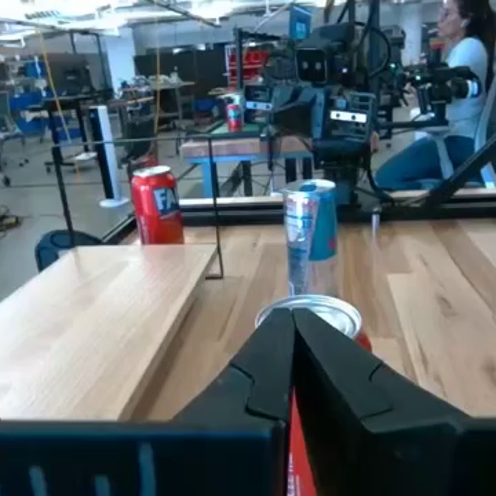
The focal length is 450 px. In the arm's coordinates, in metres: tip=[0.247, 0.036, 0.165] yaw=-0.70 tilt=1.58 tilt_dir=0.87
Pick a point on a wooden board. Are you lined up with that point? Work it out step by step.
Wooden board: pixel (70, 342)
Spot straight below the gripper: below the image
Gap right in the image ≈ -0.174 m
Gap up in the image ≈ 0.229 m
Image right, in the arm's axes = (cos(yaw), sin(yaw)) = (cos(-0.70), sin(-0.70)) = (0.765, -0.644)
Image up, in the arm's axes = (-sin(yaw), cos(yaw)) = (0.644, 0.765)
Move = gap right · image right + gap up · image up = -0.174 · (0.765, -0.644) + 0.229 · (0.644, 0.765) = (0.014, 0.287) m
New position = tip + move = (0.247, 0.036) + (0.014, 0.287) = (0.261, 0.323) m
Length of the move = √(0.014² + 0.287²) = 0.287 m
Lined up (within 0.02 m)? 0.287 ≥ 0.02, so no
